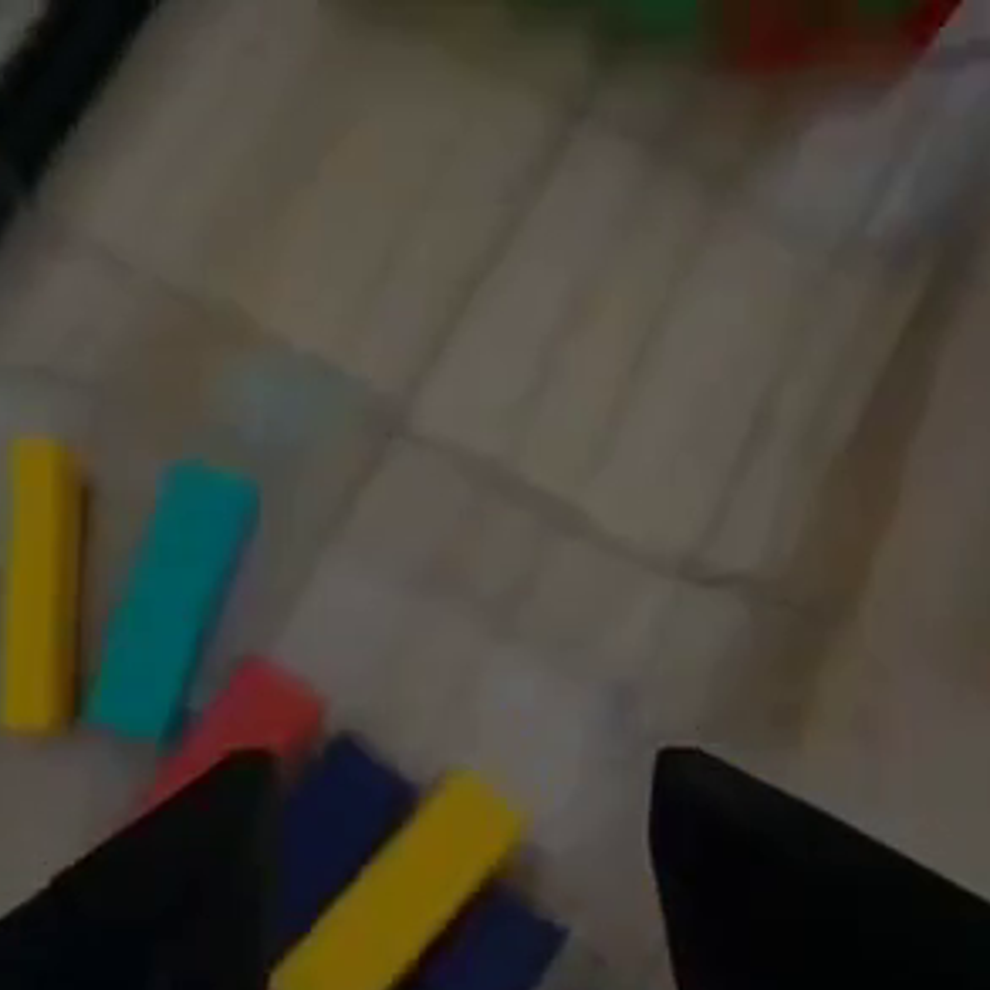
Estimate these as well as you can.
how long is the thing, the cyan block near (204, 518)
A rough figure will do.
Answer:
Taking its longest dimension, the cyan block near (204, 518) measures about 7cm.
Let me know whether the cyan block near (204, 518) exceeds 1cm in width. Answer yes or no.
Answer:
Yes.
